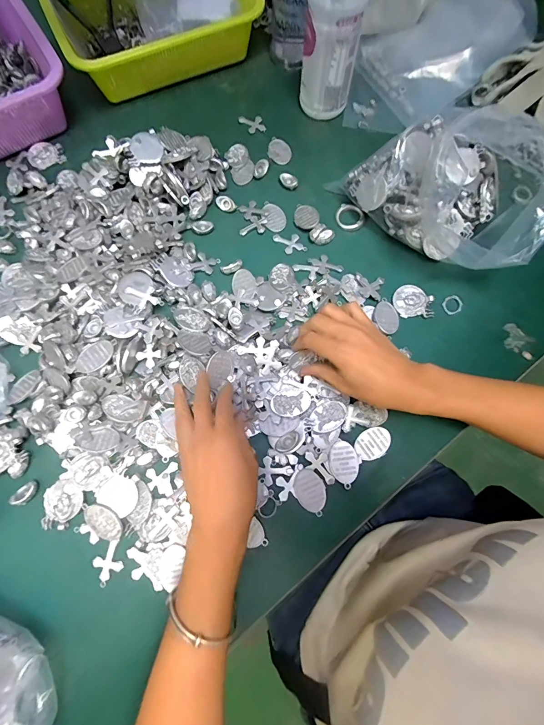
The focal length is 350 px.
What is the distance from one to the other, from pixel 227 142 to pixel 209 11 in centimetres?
19.6

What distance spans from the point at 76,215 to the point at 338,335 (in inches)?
13.63

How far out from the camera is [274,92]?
510 millimetres

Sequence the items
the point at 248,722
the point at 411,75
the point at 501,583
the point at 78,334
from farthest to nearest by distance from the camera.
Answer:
1. the point at 248,722
2. the point at 411,75
3. the point at 78,334
4. the point at 501,583

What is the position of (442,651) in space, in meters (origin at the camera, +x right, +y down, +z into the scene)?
(0.095, 0.161, 0.196)

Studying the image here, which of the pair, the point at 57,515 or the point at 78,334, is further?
the point at 78,334

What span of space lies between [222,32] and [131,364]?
0.47 meters

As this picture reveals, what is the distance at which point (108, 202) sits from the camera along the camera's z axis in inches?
17.07

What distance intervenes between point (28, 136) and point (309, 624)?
0.71 metres

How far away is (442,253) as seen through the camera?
0.42 m

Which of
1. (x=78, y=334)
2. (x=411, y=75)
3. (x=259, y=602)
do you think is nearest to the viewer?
(x=259, y=602)

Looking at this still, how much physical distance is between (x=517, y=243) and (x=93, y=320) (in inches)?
18.72

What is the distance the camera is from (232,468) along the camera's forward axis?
1.003ft

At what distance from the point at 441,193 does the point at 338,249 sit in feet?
0.42

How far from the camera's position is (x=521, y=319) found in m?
0.42

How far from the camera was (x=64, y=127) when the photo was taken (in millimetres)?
475

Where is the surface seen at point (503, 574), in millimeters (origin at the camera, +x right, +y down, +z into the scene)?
(141, 129, 215)

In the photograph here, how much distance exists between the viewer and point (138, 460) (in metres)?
0.36

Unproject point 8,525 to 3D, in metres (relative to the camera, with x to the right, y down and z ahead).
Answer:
(-0.263, 0.162, 0.351)

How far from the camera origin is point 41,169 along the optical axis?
0.47m

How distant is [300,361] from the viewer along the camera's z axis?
0.38 metres

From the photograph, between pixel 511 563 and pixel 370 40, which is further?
pixel 370 40

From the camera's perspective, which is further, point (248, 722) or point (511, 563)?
point (248, 722)
